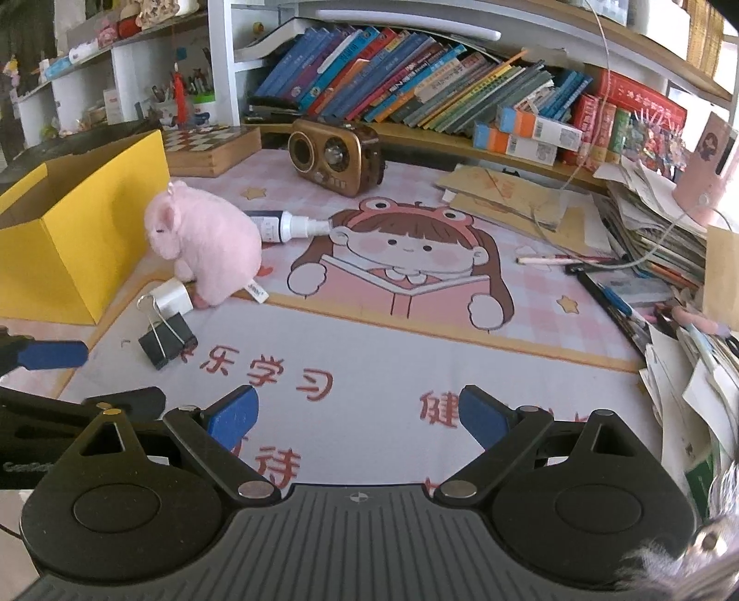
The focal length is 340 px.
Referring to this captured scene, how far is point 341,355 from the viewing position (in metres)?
0.246

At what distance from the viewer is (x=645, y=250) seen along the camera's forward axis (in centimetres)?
31.2

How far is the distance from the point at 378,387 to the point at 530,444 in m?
0.164

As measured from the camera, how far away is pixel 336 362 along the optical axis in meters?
0.241

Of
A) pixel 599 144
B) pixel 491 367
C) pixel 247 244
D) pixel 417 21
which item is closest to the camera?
pixel 491 367

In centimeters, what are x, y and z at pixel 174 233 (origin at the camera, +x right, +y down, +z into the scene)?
(-13.7, -5.6, 23.1)

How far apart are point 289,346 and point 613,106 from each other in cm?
68.1

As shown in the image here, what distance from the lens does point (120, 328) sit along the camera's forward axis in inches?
10.00

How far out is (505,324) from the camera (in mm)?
271

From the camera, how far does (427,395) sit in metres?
0.222

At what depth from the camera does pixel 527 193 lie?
17.44 inches

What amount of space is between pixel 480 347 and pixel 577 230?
27.4 centimetres

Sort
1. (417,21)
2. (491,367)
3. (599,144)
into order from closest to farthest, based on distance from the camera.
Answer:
(491,367)
(417,21)
(599,144)

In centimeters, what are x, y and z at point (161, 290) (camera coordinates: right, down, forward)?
(-15.8, -1.4, 25.0)

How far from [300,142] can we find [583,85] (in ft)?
1.587

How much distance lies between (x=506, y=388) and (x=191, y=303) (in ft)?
0.840

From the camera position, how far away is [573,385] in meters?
0.224

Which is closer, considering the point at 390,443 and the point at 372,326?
the point at 390,443

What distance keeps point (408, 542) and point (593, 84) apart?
2.299 feet

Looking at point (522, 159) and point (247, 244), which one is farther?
point (522, 159)

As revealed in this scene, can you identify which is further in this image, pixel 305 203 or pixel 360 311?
pixel 305 203

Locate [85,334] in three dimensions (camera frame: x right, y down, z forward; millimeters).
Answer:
(-250, 25, 246)

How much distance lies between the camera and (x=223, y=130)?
0.534 meters
